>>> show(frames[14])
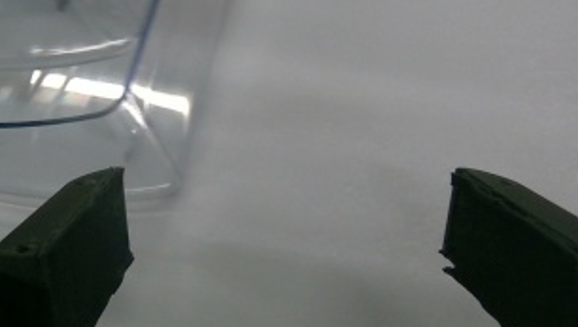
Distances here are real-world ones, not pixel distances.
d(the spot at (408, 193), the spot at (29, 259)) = 116 millimetres
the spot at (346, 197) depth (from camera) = 140 millimetres
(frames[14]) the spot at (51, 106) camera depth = 151 millimetres
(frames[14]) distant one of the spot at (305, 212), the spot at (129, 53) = The spot at (129, 53)
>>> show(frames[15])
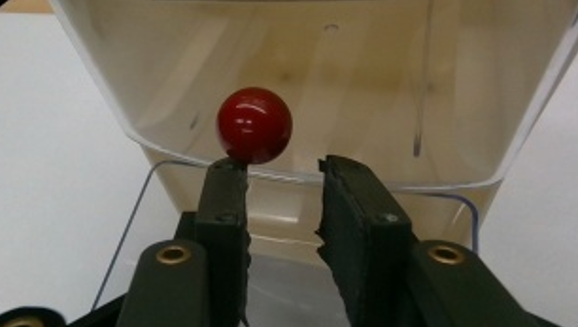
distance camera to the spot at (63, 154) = 295 millimetres
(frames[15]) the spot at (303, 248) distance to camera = 219 millimetres
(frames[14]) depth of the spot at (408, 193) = 142 millimetres
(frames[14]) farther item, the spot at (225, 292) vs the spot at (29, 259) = The spot at (225, 292)
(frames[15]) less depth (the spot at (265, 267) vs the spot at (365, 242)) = The spot at (365, 242)
